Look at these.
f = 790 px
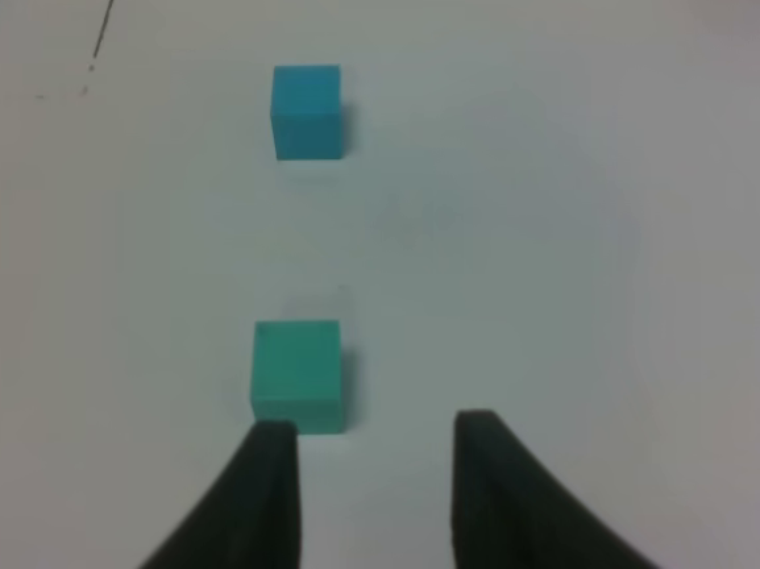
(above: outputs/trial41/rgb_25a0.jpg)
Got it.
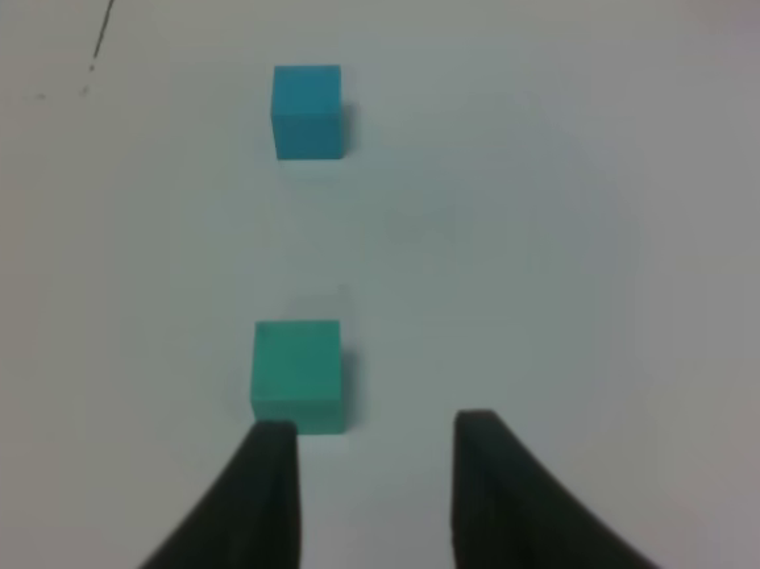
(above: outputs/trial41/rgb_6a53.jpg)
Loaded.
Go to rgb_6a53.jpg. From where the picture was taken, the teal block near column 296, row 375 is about 35 centimetres away.
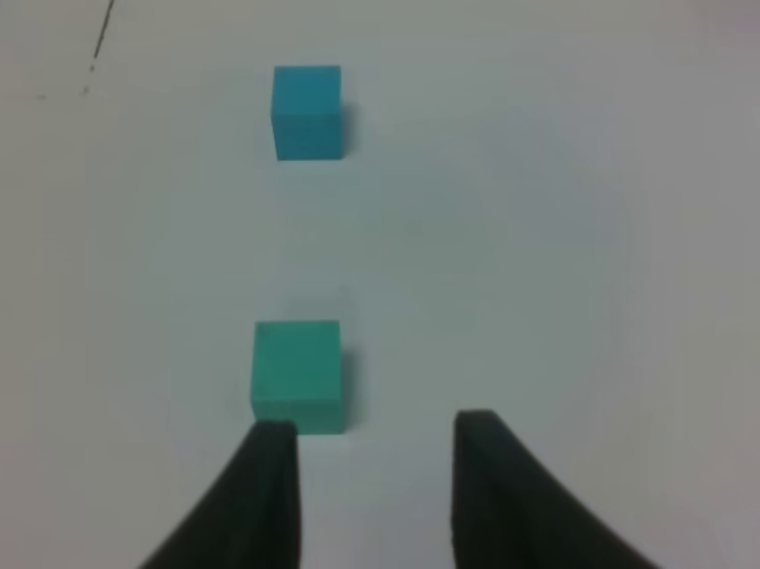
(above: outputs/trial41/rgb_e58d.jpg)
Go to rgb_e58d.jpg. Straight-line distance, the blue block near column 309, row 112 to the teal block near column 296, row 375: 17 centimetres.
